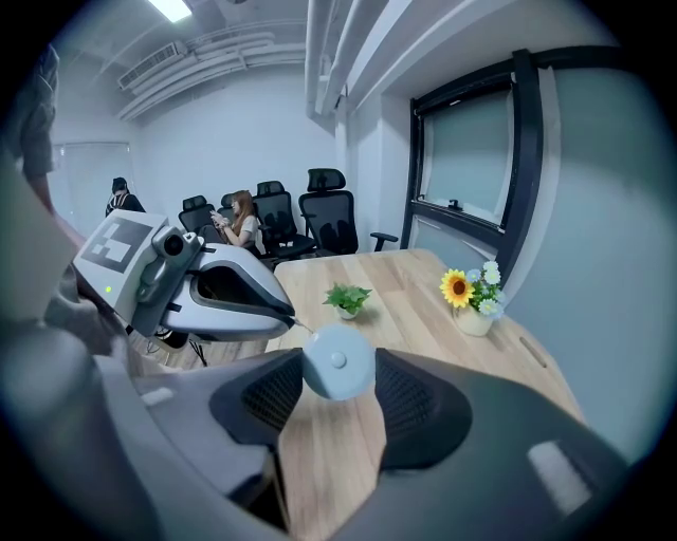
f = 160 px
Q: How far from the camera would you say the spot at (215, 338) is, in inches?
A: 3.8
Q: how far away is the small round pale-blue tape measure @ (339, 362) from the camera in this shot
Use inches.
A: 3.8
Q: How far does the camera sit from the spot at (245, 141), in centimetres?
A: 154.4
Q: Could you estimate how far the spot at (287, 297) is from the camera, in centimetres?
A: 12.6
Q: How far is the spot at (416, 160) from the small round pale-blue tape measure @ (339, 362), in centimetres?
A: 146.4
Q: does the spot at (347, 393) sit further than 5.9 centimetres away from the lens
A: yes
